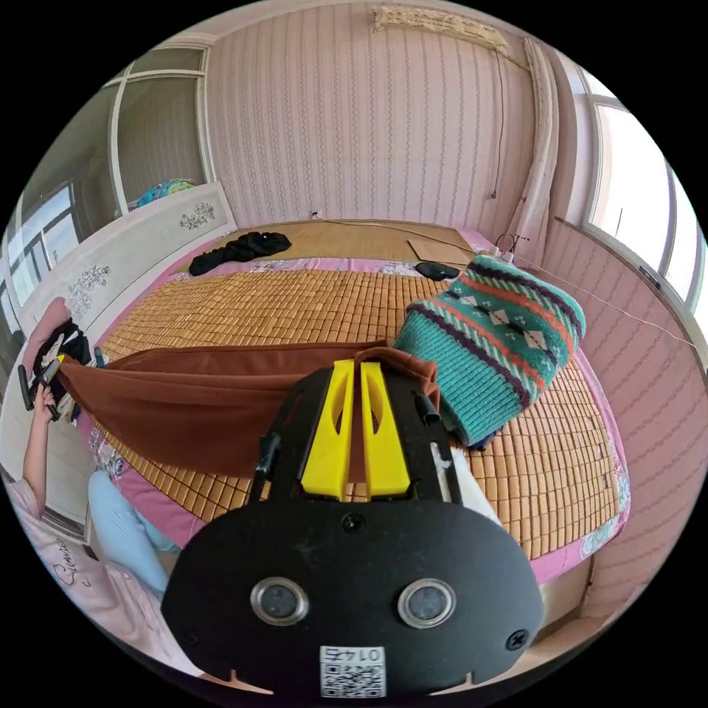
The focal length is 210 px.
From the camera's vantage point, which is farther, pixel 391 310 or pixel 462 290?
pixel 391 310

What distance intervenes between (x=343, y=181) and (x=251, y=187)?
836 mm

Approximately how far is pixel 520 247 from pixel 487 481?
6.154ft

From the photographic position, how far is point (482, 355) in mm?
292

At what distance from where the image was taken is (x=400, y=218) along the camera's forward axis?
1.465 m

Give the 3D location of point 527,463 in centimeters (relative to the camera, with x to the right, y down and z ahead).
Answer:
(33.0, 19.4, 28.8)

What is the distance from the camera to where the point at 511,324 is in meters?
0.290

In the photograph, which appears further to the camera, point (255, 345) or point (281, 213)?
point (281, 213)

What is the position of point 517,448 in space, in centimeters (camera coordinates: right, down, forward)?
(31.4, 16.8, 31.0)

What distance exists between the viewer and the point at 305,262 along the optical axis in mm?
878

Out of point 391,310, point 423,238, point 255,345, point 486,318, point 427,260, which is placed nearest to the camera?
point 486,318

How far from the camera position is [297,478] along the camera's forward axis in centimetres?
6.0

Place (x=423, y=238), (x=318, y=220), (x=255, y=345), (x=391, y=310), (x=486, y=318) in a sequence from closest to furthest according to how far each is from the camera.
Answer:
(x=486, y=318) → (x=255, y=345) → (x=391, y=310) → (x=423, y=238) → (x=318, y=220)

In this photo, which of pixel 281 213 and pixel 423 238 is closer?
pixel 423 238

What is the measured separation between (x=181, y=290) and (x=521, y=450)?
1.420 m

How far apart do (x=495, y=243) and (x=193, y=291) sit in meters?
2.222

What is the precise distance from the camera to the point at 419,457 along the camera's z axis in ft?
0.214

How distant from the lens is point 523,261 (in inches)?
51.21

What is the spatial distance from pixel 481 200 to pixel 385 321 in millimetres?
1639

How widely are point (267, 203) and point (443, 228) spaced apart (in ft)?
5.044

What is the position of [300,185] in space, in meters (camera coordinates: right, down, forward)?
(-0.460, -1.471, 1.327)

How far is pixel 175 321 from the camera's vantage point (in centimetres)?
62.7

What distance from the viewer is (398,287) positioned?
2.286 feet
